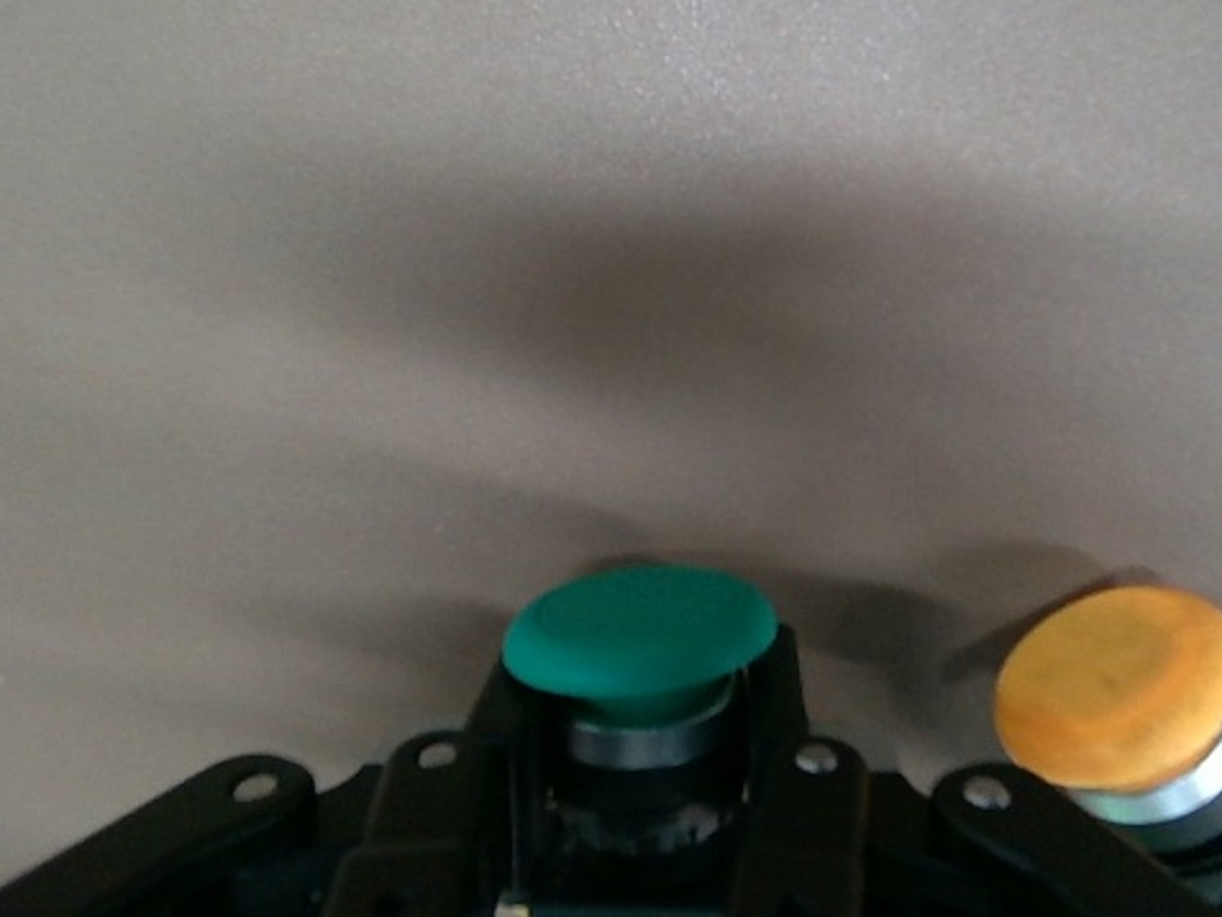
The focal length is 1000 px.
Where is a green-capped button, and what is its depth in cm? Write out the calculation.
Position in the image: (644, 639)
Edge pixels: (503, 639), (772, 639)
Apparent size = 772 - 503 = 269 px
True size ≈ 3.7 cm
Distance = focal length × true size / apparent size = 1000 × 3.7 / 269 = 13.8 cm
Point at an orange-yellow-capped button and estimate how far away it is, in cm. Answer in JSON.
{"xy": [1125, 687], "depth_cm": 14.7}
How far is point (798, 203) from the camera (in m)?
0.156
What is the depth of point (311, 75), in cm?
15.6
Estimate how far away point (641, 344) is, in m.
0.162
